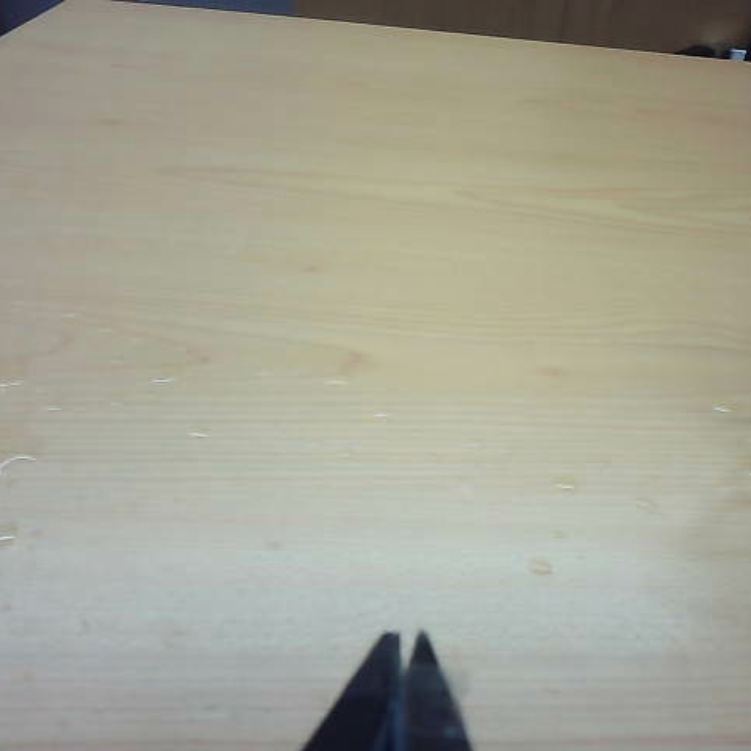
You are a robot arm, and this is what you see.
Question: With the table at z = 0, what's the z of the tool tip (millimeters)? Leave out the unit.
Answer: 115

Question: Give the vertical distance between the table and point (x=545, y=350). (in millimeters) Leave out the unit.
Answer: 0

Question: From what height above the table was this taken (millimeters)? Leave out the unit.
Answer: 205

